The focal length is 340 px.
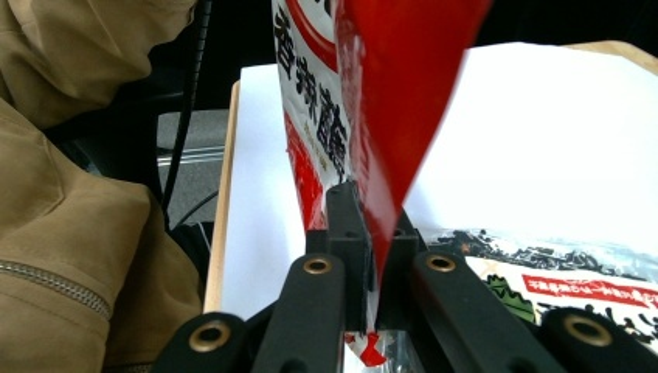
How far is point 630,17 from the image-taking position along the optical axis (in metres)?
1.109

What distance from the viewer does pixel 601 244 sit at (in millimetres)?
237

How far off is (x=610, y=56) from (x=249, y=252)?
0.526m

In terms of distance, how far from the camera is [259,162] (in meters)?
0.326

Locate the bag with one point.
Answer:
[380, 94]

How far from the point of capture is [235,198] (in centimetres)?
29.6

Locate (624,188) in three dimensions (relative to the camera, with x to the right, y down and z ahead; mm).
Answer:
(250, 2, 283)

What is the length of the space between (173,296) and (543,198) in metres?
0.304

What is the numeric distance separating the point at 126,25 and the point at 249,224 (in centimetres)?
19.8

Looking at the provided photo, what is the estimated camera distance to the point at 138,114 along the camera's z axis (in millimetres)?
347

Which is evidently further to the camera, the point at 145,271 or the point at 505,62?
the point at 505,62

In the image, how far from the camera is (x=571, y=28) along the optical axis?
3.851 ft

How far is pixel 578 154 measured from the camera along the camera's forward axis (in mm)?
315

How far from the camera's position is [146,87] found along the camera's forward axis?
358 mm

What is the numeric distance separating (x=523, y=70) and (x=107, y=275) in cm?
48.6

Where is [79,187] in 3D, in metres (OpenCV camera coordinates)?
(-0.174, 0.001, 0.235)

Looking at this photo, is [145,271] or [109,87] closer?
[145,271]

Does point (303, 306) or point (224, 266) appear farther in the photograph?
point (224, 266)
